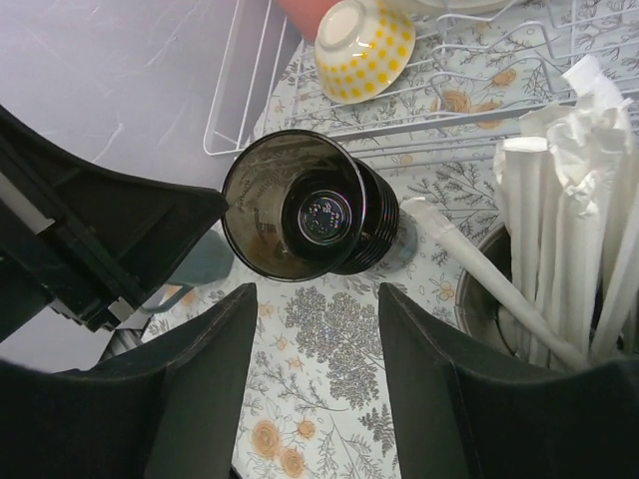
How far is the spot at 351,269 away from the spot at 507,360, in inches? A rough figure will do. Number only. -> 9
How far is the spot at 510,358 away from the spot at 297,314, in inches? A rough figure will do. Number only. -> 15
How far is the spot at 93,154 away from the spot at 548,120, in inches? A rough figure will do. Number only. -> 18
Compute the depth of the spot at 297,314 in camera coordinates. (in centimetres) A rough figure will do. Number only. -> 44
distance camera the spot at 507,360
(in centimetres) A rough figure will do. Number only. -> 8
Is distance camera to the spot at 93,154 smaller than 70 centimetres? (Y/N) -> Y
